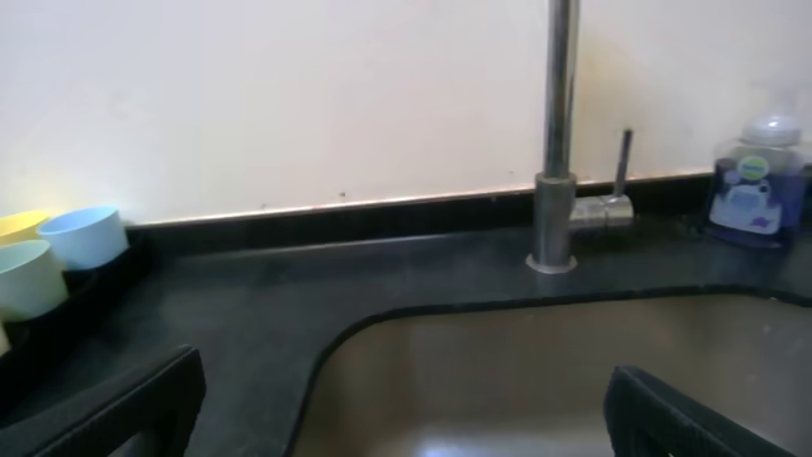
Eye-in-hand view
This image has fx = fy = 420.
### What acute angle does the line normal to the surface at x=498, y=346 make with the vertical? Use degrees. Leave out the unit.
23

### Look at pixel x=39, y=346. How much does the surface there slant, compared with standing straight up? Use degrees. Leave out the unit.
0

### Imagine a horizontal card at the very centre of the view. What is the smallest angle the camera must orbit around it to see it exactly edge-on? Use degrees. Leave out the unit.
26

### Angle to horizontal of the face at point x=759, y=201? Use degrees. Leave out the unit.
83

